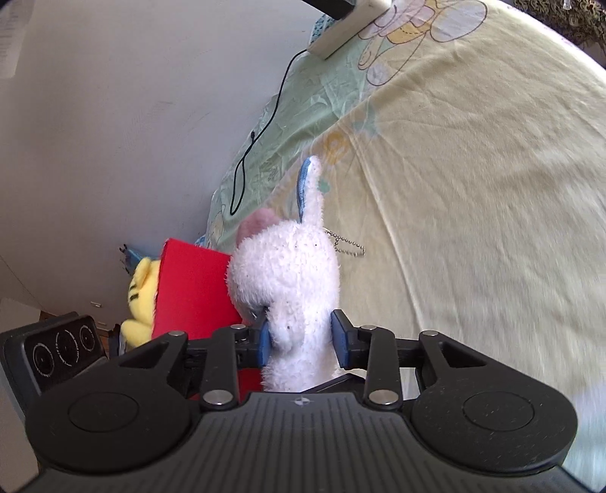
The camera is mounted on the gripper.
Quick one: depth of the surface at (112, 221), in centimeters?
approximately 88.5 cm
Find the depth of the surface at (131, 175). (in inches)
approximately 28.2 in
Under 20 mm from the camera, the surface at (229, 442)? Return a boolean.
false
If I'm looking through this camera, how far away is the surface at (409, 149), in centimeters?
approximately 19.6 cm
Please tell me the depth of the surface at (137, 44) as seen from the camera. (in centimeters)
approximately 40.2 cm
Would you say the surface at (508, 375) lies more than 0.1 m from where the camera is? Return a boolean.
false
